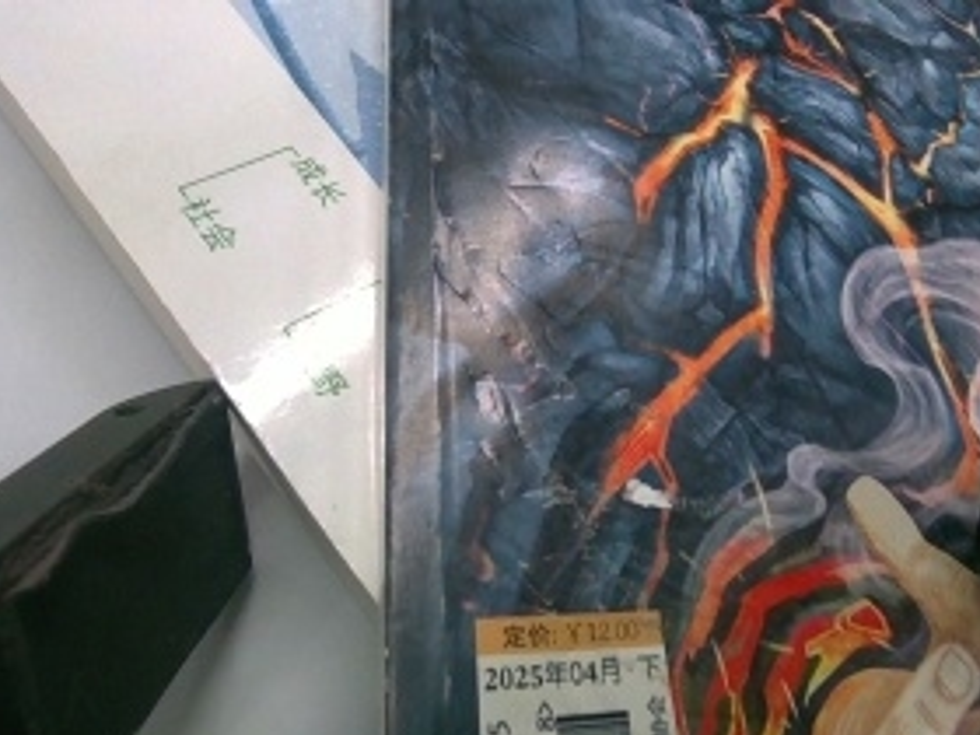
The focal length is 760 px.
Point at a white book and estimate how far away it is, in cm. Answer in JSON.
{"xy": [222, 190], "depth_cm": 9.7}
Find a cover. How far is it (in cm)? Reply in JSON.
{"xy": [778, 218], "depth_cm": 10.7}
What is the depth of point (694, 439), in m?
0.092
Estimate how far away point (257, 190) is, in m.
0.098
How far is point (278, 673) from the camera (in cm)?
9.3
